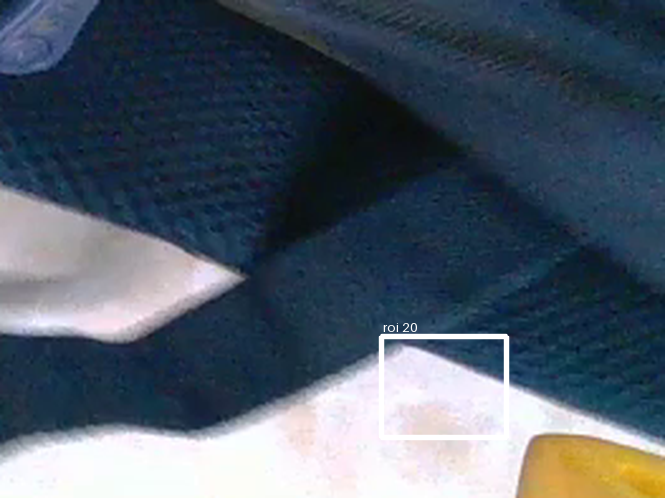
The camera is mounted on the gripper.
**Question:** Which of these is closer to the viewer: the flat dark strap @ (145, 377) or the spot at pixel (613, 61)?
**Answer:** spot at pixel (613, 61)

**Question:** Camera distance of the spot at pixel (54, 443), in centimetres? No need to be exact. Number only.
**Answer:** 20

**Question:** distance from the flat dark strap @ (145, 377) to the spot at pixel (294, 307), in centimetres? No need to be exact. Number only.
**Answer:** 3

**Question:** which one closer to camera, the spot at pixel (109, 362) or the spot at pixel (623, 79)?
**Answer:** spot at pixel (623, 79)

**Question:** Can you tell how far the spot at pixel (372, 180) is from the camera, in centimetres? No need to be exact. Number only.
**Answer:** 19

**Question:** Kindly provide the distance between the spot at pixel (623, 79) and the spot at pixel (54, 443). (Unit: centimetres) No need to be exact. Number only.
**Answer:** 12

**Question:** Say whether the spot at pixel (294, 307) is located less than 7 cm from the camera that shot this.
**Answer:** No.

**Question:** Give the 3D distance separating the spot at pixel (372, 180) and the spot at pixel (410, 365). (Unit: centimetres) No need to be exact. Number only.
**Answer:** 8

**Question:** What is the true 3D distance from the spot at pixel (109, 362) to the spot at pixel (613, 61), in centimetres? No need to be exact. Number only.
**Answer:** 10

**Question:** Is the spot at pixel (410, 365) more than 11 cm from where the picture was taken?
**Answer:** Yes.

